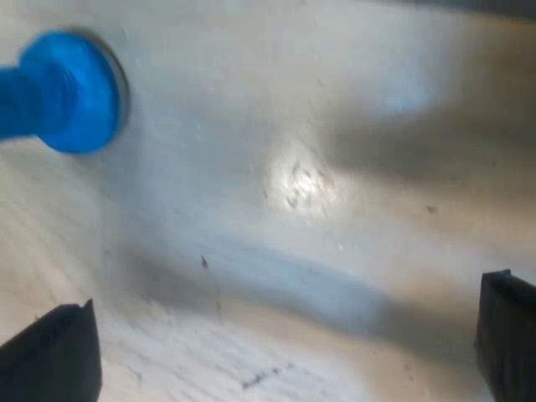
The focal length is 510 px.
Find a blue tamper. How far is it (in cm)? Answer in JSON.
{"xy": [64, 94], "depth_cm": 20.0}
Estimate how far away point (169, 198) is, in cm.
22.9
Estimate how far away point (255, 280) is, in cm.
22.6
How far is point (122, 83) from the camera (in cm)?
21.6
